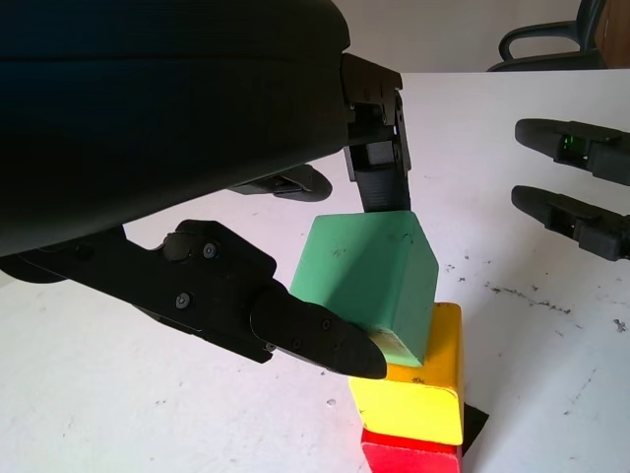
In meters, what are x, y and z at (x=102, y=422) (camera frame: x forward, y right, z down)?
(0.295, -0.163, 0.146)

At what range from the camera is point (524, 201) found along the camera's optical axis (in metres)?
0.273

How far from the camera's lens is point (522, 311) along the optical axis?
0.905ft

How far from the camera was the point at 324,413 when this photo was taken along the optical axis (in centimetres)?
25.2

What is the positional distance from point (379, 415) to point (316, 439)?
83 mm

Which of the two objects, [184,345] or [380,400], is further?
[184,345]

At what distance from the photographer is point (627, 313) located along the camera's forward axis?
0.253m

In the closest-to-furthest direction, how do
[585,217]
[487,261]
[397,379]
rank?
[397,379]
[585,217]
[487,261]

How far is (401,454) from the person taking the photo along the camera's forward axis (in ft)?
0.610

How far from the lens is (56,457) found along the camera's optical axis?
281mm

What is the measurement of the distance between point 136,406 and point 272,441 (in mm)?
122

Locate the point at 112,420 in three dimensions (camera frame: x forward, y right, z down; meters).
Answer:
(0.294, -0.154, 0.143)

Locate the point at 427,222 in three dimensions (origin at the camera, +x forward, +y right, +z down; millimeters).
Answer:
(382, 113, -11)

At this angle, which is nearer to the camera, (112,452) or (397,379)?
(397,379)

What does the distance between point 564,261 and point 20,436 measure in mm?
451

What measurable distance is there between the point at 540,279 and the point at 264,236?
257 mm

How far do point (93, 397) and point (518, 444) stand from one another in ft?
1.036

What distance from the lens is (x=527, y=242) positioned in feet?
1.064

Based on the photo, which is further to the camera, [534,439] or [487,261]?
[487,261]

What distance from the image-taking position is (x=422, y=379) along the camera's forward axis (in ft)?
0.519

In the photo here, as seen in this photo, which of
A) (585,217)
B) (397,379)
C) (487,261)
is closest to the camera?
(397,379)

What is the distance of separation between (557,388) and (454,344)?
11.5 centimetres

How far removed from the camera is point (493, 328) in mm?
272
